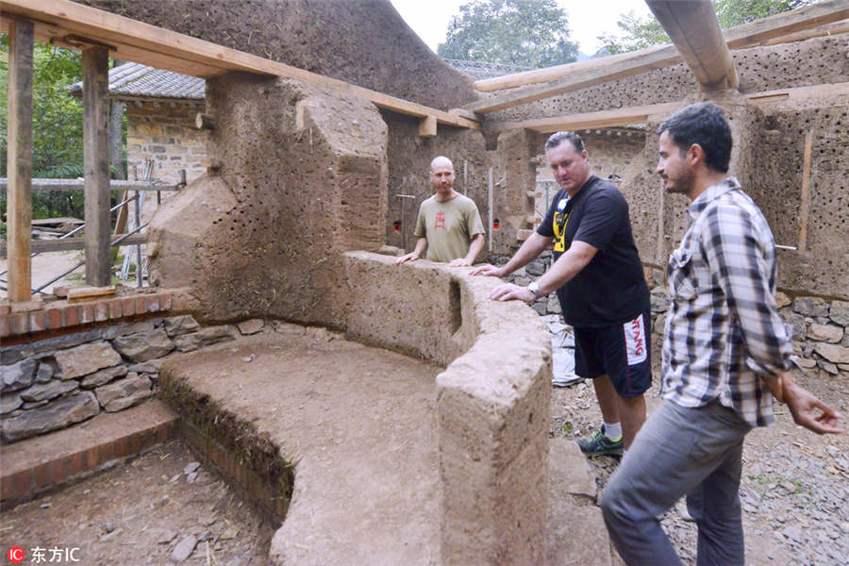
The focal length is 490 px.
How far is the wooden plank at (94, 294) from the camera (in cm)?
322.5
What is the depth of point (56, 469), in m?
2.814
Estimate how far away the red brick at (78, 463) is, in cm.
289.5
